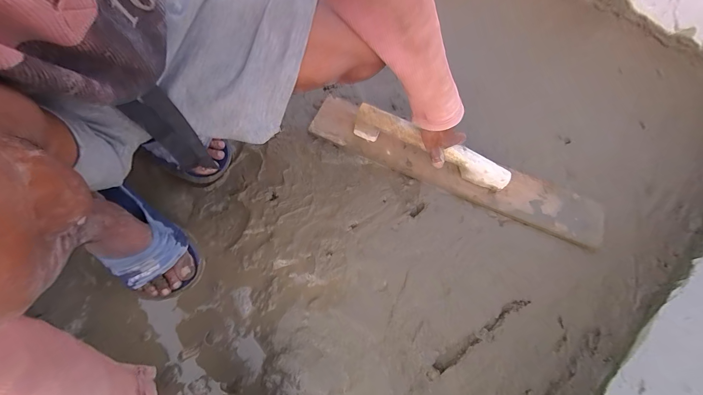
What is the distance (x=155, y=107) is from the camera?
358mm

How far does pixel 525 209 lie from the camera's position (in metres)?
0.57

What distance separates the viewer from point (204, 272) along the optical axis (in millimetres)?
511

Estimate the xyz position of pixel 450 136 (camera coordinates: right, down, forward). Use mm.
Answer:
(167, -103, 503)

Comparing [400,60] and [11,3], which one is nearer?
[11,3]

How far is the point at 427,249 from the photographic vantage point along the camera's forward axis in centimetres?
53.9

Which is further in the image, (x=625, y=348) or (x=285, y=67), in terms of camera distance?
(x=625, y=348)

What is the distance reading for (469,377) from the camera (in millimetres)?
466

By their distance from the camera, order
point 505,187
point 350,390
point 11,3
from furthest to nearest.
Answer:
point 505,187, point 350,390, point 11,3

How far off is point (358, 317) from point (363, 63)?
386 mm

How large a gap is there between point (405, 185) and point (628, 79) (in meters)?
0.71

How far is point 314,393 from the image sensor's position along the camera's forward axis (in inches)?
17.69

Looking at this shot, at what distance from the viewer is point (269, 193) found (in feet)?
1.84

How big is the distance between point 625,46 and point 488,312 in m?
0.79

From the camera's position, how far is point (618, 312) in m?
0.51

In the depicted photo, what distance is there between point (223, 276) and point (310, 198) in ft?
0.67

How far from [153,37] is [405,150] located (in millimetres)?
445

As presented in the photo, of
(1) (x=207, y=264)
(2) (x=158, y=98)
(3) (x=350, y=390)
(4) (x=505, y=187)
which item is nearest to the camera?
(2) (x=158, y=98)

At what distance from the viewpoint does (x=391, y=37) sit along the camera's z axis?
364 mm

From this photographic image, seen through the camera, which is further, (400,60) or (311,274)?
(311,274)

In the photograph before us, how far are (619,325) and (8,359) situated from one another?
77.7 centimetres

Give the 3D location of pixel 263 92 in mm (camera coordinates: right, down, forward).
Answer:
(-119, -141, 400)

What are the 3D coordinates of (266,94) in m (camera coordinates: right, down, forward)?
(-0.115, -0.140, 0.403)
